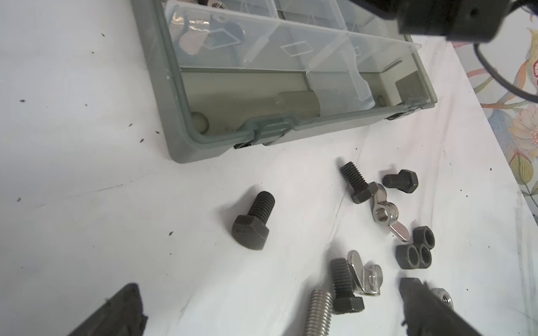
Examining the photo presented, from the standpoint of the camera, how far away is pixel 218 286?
0.165 metres

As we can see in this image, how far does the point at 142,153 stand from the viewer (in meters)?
0.159

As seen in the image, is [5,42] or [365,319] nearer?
[5,42]

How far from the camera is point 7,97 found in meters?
0.131

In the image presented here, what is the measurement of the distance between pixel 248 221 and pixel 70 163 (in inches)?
3.86

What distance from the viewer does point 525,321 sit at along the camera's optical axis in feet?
1.262

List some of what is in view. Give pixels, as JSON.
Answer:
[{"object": "silver nut", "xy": [443, 297]}]

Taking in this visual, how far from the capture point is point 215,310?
161mm

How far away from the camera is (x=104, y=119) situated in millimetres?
152

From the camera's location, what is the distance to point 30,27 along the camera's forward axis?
0.142m

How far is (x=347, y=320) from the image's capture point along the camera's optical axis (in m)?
0.212

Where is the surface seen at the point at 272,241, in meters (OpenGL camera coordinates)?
(0.002, -0.047, -0.192)

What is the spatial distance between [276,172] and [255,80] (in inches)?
2.90

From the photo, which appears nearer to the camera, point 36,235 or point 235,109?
point 36,235

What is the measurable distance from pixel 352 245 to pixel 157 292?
0.518ft

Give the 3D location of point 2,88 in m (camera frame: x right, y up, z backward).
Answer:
(-0.130, 0.037, -0.131)

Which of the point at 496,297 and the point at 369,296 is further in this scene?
the point at 496,297

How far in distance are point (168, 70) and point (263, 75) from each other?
0.109 metres
